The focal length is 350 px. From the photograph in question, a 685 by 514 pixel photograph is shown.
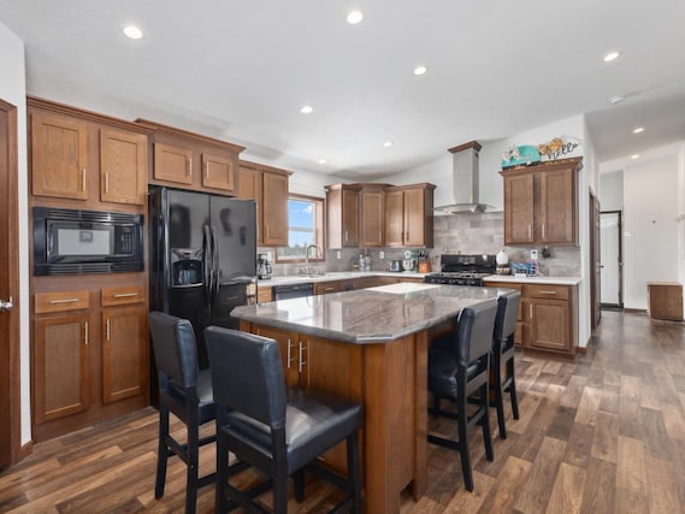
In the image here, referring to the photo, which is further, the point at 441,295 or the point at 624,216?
the point at 624,216

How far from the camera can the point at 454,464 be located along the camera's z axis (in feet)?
6.85

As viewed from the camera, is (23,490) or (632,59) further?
(632,59)

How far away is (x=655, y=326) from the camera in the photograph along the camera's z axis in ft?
19.0

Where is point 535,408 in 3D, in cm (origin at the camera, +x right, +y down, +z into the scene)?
(151, 119, 285)

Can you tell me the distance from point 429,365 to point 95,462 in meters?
2.07

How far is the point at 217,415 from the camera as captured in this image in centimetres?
138

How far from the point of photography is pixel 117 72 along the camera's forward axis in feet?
8.15

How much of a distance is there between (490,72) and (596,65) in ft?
3.14

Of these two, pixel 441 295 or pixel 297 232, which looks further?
pixel 297 232

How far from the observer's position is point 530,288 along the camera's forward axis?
4.26 metres

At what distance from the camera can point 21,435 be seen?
206 centimetres

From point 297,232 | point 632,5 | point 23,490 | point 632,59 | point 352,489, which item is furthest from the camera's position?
point 297,232

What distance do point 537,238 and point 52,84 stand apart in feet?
16.8

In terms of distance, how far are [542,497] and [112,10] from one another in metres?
3.46

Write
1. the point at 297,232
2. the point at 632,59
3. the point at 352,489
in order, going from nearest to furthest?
the point at 352,489, the point at 632,59, the point at 297,232

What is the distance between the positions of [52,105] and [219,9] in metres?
1.32

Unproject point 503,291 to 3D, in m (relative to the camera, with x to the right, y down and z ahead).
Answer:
(1.20, 0.26, 2.69)

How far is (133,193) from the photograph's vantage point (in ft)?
8.82

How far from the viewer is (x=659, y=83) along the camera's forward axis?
3.71 meters

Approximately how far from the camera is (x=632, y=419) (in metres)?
2.67

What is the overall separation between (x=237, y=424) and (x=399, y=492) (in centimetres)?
83

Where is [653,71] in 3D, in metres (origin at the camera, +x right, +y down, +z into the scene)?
(2.92, -1.75, 3.47)
